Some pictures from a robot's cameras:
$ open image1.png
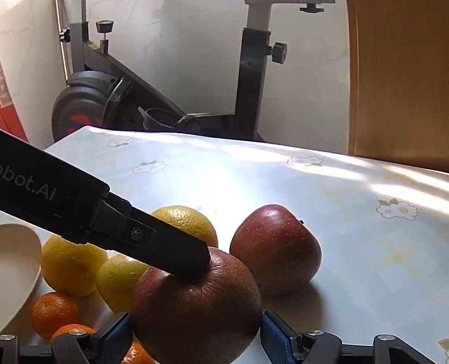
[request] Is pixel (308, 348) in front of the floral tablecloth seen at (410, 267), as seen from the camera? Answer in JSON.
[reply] {"answer": true}
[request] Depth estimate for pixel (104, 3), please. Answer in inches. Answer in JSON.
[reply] {"answer_in": 44.6}
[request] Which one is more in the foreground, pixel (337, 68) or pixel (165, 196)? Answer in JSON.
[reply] {"answer": "pixel (165, 196)"}
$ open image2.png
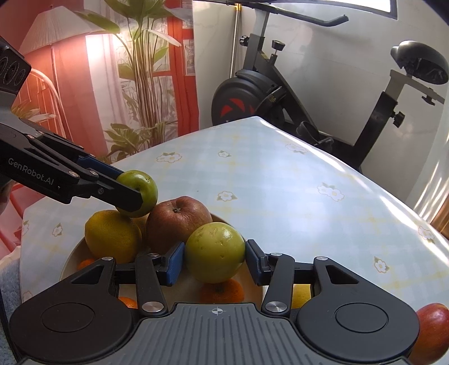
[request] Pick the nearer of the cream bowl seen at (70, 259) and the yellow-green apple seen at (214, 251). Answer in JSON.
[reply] {"answer": "yellow-green apple"}
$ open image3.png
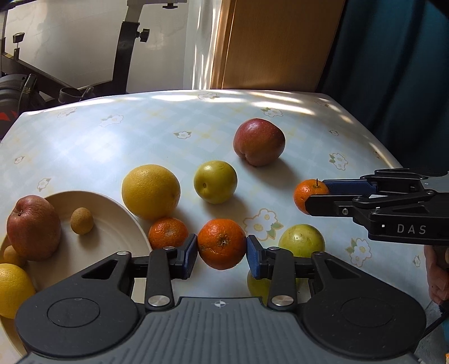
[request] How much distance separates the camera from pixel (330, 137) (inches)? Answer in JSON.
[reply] {"answer_in": 14.8}
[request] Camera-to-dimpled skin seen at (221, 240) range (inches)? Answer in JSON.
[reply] {"answer_in": 5.5}
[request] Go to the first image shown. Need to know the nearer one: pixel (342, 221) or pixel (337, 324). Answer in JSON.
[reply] {"answer": "pixel (337, 324)"}
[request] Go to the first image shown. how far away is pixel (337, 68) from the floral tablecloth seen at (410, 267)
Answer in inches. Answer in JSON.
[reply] {"answer_in": 34.4}
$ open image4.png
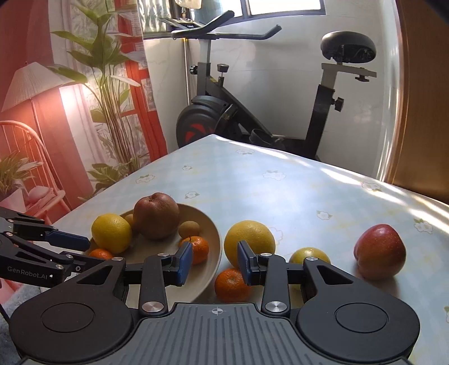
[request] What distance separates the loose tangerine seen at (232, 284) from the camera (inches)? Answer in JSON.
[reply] {"answer_in": 7.5}
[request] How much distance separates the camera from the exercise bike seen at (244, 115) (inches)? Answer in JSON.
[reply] {"answer_in": 35.3}
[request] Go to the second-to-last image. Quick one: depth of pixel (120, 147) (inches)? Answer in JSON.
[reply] {"answer_in": 11.2}
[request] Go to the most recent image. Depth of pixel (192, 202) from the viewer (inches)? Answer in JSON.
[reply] {"answer_in": 14.4}
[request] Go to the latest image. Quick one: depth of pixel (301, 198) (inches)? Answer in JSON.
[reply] {"answer_in": 13.1}
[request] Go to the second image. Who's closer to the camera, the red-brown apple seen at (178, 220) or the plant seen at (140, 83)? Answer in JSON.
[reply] {"answer": "red-brown apple"}
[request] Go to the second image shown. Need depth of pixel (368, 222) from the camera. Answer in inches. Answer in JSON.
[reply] {"answer_in": 9.4}
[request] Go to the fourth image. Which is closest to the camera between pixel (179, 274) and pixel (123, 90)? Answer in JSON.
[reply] {"answer": "pixel (179, 274)"}
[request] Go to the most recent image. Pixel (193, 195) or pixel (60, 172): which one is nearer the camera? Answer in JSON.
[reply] {"answer": "pixel (193, 195)"}
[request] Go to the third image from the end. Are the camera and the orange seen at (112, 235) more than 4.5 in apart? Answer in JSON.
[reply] {"answer": true}
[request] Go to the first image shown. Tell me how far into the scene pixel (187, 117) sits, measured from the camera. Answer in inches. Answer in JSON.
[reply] {"answer_in": 28.5}
